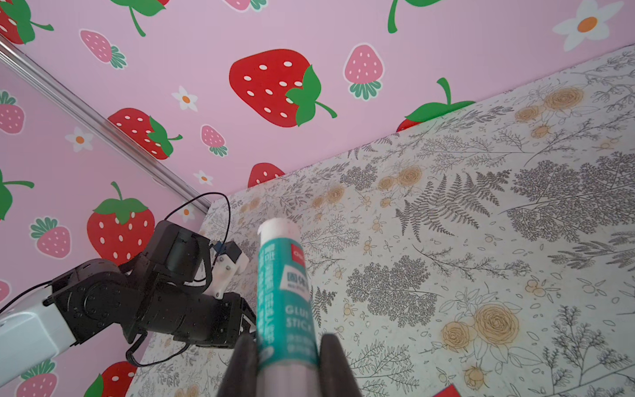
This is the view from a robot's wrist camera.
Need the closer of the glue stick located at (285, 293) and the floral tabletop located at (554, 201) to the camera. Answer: the glue stick
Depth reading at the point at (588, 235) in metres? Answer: approximately 0.325 m
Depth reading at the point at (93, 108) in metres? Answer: approximately 0.694 m
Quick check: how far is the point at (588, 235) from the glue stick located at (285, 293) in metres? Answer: approximately 0.357 m
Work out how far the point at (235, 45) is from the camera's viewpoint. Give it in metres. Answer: approximately 0.506 m
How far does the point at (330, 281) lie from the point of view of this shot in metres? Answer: approximately 0.474 m
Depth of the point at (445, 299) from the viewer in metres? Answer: approximately 0.364 m
